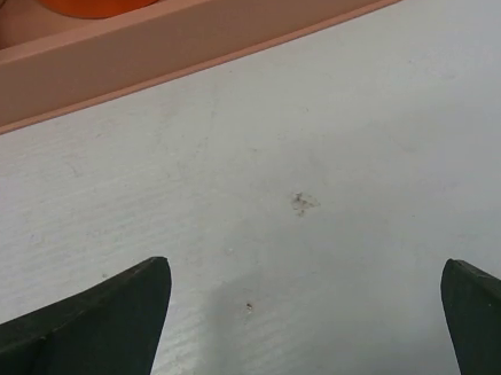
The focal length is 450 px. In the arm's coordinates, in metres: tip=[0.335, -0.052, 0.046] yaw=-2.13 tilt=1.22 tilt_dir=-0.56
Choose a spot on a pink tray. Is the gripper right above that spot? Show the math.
Pink tray: at (40, 64)
Where the gripper would land: (308, 294)
Offset right in the picture ≈ -0.119 m
Offset up in the picture ≈ 0.096 m
Picture right, in the arm's axes = (cos(yaw), sin(yaw)) = (cos(-2.13), sin(-2.13)) = (-0.531, -0.848)
Picture up, in the arm's axes = (-sin(yaw), cos(yaw)) = (0.848, -0.531)
Move = offset right × picture right + offset up × picture up = -0.119 × (-0.531, -0.848) + 0.096 × (0.848, -0.531) = (0.145, 0.050) m
New position = tip + move = (0.335, -0.052) + (0.145, 0.050) = (0.480, -0.002) m
Distance to move = √(0.145² + 0.050²) = 0.153 m
Lined up (within 0.02 m)? 0.153 ≥ 0.02, so no
